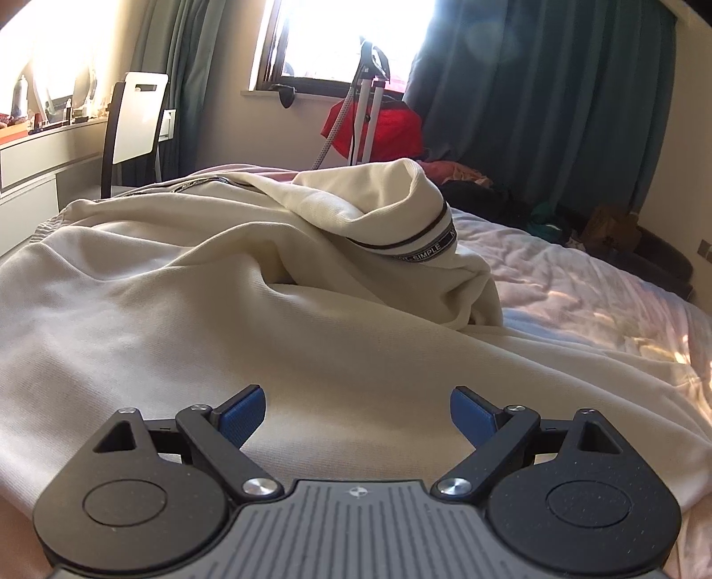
1. Tell me the distance from the viewpoint to the red bag at (378, 134). In meters, please. Leave out the unit.
1.204
2. If I'm looking through this camera, how far away is the pale pink sheet at (592, 303)? In meters, please. Leave out the unit.
0.424
3. What's the range from the camera to the cream sweatshirt at (187, 303)? In meters, please. Leave out the unit.
0.209
4. What is the distance between the camera and the white chair at (134, 129)? In meters, please. Leave out the unit.
0.926
5. Kindly provide the distance between the pale pink sheet at (592, 303) and the red bag at (378, 134). In meters, please. Leave out the unit.
1.085
6. What's the 3D distance the white chair at (134, 129) to the cream sweatshirt at (187, 303)? In meters, please. Leave out the unit.
1.256
7. What depth does the camera see point (626, 244) at? In meters, please. Leave out the unit.
1.244
